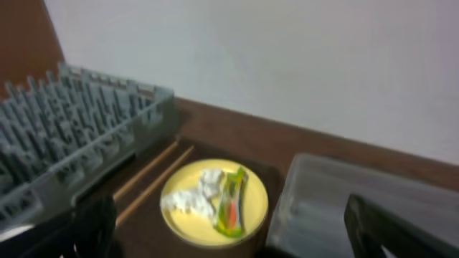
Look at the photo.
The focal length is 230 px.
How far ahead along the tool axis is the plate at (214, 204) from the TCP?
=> 0.243 m
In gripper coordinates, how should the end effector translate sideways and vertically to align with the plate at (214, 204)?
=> Left by 0.024 m, down by 0.220 m
